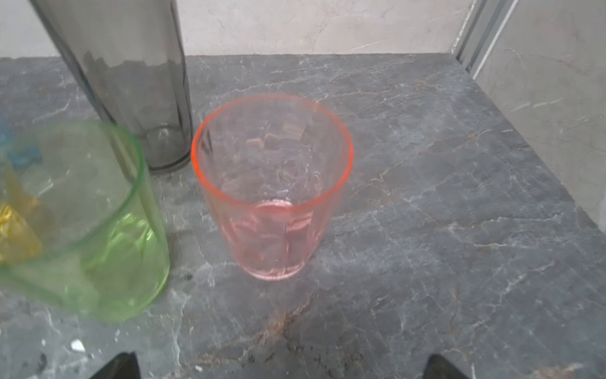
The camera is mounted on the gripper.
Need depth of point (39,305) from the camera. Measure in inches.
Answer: 6.9 inches
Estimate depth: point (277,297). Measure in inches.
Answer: 7.6 inches
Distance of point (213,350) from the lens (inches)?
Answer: 6.7 inches
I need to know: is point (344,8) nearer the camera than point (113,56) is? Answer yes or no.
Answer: no
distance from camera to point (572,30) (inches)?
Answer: 13.1 inches
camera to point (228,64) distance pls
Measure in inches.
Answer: 14.7 inches
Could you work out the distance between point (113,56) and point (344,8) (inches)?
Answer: 12.5 inches
